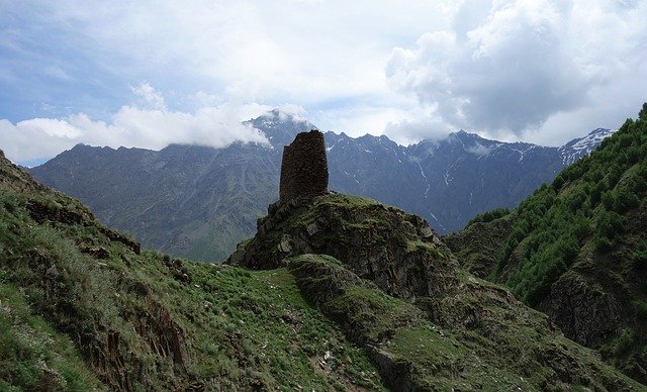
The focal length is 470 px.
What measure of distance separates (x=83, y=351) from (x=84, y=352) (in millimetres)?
40

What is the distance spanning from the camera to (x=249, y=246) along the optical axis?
46.4 meters

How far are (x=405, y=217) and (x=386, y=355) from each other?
21.6 m

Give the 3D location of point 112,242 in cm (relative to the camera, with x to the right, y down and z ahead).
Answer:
(-893, 199, 2003)

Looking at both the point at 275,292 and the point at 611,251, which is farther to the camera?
the point at 611,251

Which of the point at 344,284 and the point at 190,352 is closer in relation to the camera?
the point at 190,352

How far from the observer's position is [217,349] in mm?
19312

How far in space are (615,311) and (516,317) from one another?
39.4 m

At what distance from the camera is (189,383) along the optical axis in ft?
52.1

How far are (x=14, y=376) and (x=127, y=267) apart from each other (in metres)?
9.29

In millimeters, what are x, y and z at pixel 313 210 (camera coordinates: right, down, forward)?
(-876, 1337, 43094)

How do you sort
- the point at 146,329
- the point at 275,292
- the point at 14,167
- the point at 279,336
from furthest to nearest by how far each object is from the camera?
the point at 275,292 → the point at 279,336 → the point at 14,167 → the point at 146,329

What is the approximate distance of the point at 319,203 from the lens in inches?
1724

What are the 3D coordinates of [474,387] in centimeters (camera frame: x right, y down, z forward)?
(890, 1128, 2783)

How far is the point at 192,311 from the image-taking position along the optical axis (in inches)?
828

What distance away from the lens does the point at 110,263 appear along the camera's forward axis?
17172mm

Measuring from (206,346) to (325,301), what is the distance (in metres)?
13.9

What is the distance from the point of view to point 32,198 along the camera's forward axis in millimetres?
17266

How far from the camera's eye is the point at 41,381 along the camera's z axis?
31.9ft

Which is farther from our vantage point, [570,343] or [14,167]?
[570,343]

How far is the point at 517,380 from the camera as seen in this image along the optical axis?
105ft

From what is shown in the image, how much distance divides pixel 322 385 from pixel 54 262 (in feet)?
46.5

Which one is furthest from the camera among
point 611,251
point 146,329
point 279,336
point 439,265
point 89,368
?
point 611,251
